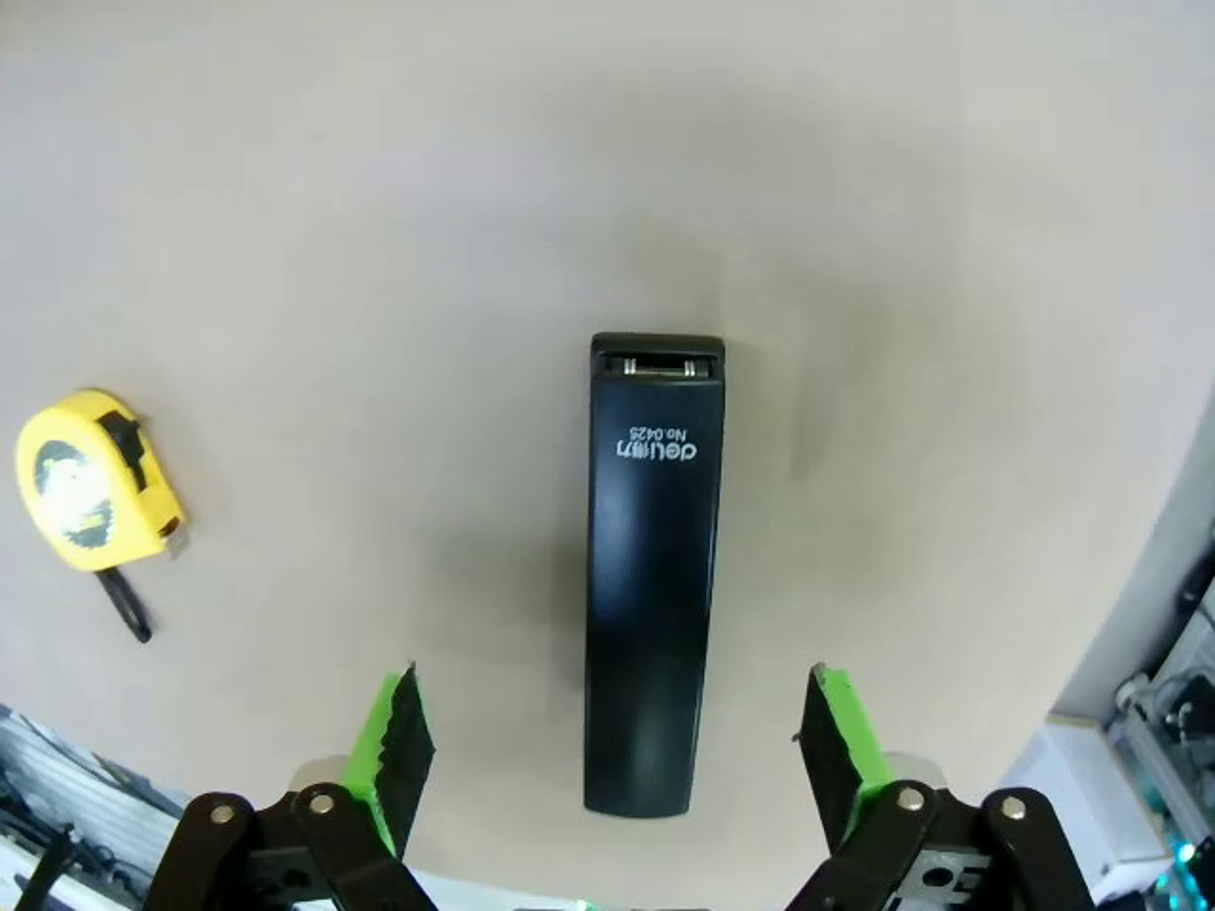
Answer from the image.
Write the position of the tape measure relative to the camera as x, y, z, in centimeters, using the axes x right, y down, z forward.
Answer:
(-16.2, 0.4, 17.1)
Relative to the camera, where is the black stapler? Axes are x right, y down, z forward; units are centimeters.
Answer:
(1.0, 2.6, 14.6)
